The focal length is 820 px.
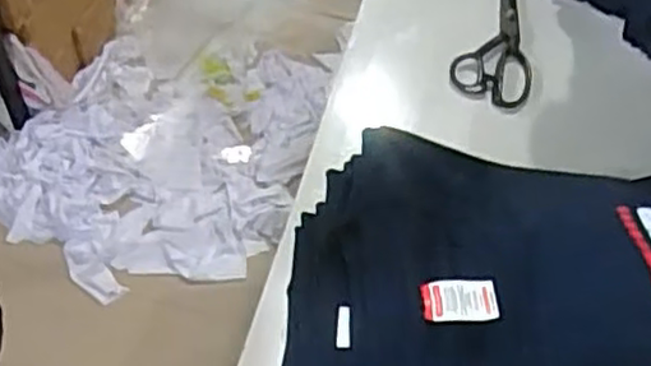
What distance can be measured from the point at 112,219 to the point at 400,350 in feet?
4.485

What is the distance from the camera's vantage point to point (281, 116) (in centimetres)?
201.5

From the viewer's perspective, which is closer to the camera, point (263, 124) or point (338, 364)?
point (338, 364)

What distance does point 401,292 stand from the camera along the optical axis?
1.837 feet

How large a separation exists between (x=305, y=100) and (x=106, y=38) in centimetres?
59.1

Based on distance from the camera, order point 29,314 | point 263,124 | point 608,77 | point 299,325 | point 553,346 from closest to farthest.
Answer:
point 553,346
point 299,325
point 608,77
point 29,314
point 263,124

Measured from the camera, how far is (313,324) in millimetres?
580

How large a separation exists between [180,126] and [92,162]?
0.787 ft

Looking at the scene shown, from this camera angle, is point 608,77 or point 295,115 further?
point 295,115

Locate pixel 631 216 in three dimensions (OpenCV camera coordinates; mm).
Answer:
(221, 25, 619)

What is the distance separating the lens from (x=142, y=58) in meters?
2.175

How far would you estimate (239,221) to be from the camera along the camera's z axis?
1819 mm

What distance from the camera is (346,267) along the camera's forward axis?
606 millimetres

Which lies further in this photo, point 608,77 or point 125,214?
point 125,214

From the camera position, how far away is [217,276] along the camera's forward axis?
1.744 meters

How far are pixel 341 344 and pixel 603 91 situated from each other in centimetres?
41.8

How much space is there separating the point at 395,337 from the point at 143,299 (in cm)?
126.7

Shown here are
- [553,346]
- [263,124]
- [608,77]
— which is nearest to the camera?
[553,346]

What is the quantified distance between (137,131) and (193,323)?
0.552 meters

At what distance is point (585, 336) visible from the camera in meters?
0.531

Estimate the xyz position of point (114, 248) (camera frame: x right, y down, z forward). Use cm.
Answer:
(-46.6, 14.3, 177.8)

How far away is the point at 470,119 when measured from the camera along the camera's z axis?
0.831 meters

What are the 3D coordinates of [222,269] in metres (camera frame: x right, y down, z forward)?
(-0.222, 0.187, 1.751)
